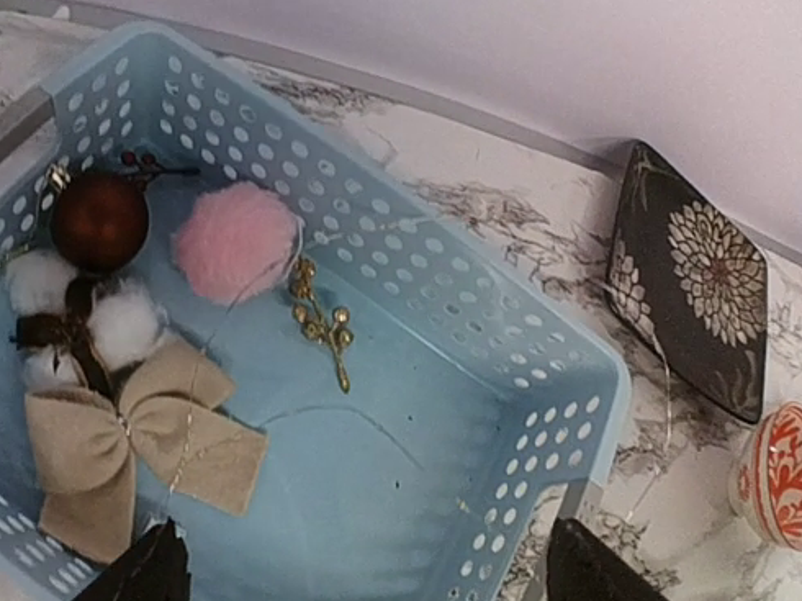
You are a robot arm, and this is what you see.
1. If the image were mirrored left-to-right, which side would the pink pompom at pixel column 236, row 241 be on relative to the dark red bauble at pixel column 100, row 216, right or left?
left
2. With y measured upward from the image's bottom edge, is the y of the dark red bauble at pixel column 100, row 216 less than the y of the burlap bow at pixel column 85, row 441?
no
3. Is it true that the burlap bow at pixel column 85, row 441 is anywhere but the left half of the image?
no
4. Suppose the dark red bauble at pixel column 100, row 216 gets carried past the pink pompom at pixel column 236, row 241 to its far side. Would it go left or right across the image?
right
